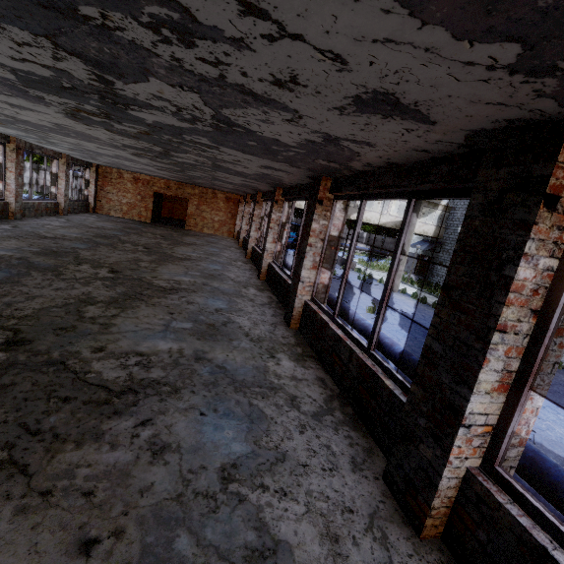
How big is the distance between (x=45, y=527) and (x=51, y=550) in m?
0.19

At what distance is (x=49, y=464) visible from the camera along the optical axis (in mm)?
2530

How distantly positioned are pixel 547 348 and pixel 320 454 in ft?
7.33

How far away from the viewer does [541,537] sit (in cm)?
192

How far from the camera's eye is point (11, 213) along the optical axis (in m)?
12.8

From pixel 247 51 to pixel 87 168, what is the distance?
23.4m

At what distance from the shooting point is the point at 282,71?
2.09 meters

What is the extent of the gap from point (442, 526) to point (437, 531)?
0.06 m

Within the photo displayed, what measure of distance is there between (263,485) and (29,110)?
711 centimetres

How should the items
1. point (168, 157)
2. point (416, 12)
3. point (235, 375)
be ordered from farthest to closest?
point (168, 157), point (235, 375), point (416, 12)

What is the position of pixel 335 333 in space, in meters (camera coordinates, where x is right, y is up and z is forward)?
(0.85, -0.83, 5.04)

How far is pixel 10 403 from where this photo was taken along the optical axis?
3091mm

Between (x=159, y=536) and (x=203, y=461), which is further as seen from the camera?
(x=203, y=461)

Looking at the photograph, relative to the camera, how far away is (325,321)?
5.49 m

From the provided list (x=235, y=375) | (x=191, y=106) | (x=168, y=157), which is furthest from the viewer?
(x=168, y=157)

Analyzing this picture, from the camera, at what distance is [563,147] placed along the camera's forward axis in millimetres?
1929

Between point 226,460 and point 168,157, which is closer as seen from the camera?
point 226,460

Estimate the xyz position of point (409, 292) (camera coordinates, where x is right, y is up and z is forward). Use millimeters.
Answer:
(9356, -810, 23027)

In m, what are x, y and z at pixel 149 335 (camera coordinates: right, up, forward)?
(-2.18, -0.87, 5.15)

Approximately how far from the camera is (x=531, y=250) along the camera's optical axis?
2.06 meters

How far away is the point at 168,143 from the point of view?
6.05 metres

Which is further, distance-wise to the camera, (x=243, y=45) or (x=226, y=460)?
(x=226, y=460)

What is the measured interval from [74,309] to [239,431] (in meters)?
4.04
